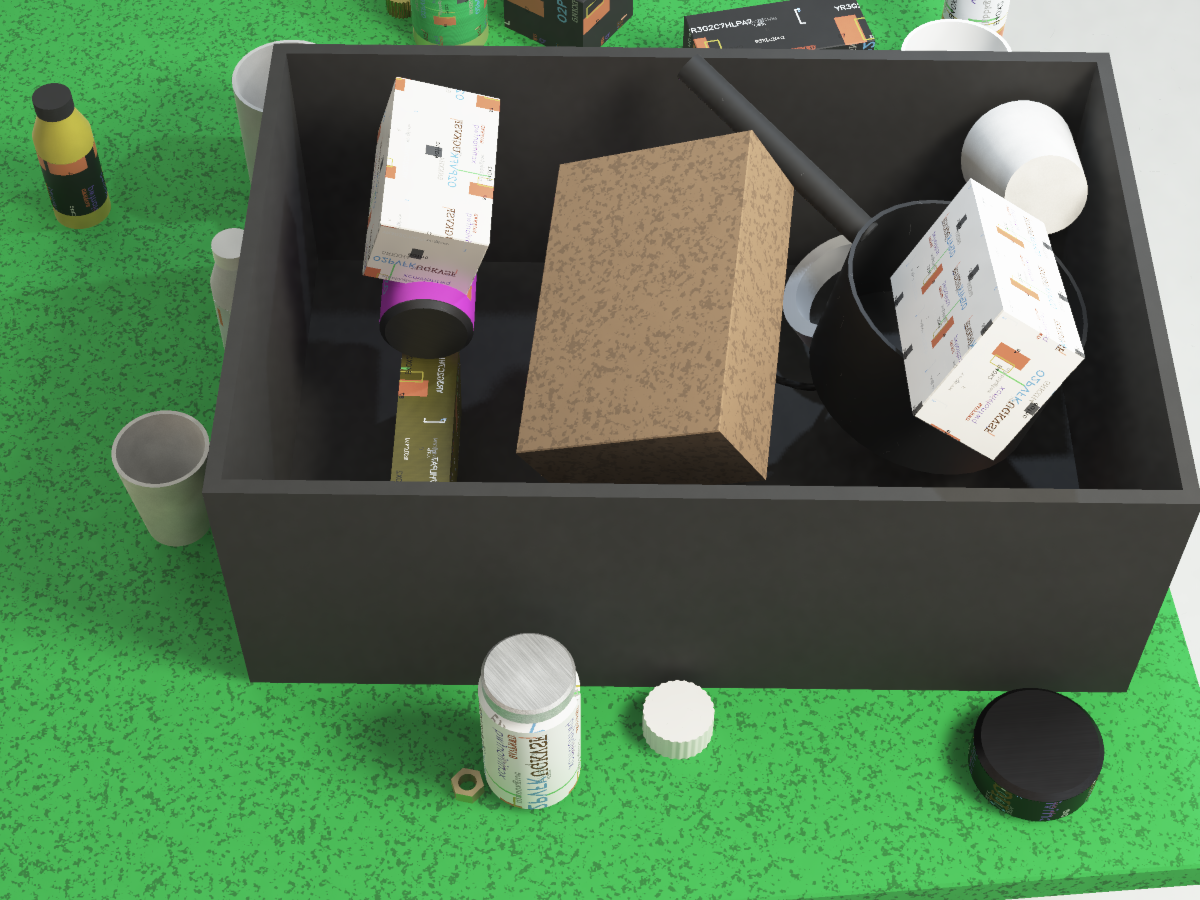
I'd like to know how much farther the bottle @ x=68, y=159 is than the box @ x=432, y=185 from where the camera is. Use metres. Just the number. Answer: 0.22
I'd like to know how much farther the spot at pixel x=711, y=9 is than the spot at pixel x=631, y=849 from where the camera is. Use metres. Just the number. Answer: 0.50
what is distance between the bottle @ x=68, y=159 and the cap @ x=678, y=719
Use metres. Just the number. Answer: 0.66
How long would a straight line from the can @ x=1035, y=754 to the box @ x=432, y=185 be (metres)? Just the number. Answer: 0.55
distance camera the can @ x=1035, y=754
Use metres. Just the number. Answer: 1.33
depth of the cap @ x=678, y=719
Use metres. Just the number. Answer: 1.36
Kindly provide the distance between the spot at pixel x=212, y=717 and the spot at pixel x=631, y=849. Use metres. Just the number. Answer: 0.30
